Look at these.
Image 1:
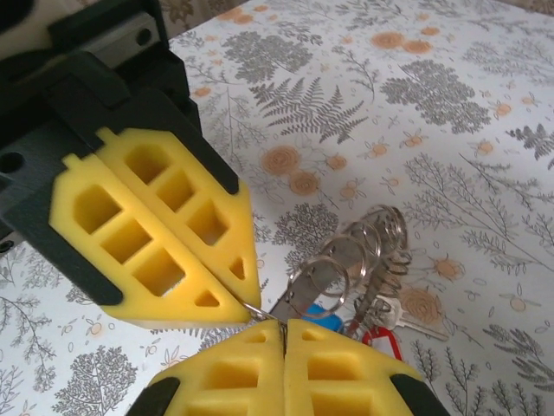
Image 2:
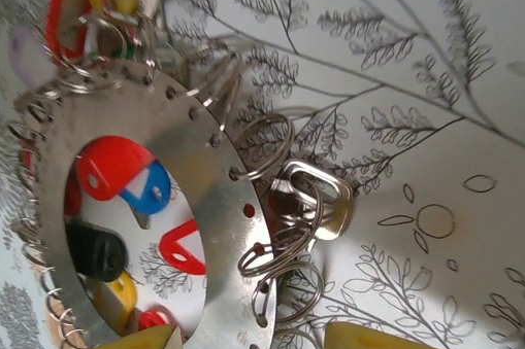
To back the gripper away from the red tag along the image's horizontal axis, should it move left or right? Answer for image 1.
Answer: left
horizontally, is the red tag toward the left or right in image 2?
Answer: left
